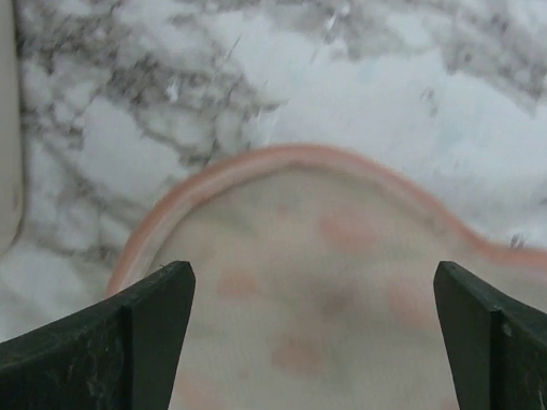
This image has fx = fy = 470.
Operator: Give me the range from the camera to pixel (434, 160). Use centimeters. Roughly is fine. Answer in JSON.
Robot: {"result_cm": 22}
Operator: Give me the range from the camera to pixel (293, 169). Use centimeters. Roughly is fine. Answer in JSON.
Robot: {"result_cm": 23}
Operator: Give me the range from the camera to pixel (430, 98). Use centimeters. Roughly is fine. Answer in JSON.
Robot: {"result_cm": 21}
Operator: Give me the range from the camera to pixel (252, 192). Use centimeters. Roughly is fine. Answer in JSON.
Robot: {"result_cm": 24}
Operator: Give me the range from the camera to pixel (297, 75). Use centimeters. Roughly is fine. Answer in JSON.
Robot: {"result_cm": 23}
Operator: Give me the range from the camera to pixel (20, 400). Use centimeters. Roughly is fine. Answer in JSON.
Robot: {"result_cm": 7}
